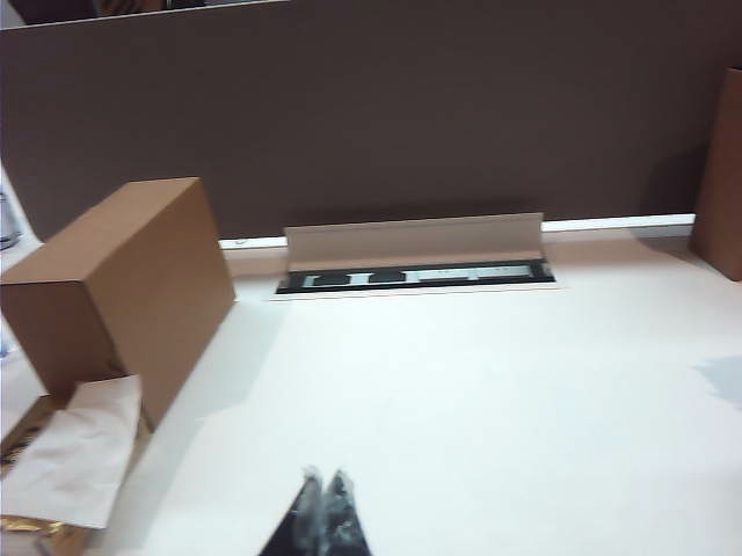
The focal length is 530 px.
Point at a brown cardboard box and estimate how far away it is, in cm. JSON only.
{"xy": [128, 294], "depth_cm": 47.6}
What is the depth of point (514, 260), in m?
0.743
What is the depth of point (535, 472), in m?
0.435
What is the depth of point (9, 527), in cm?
37.0
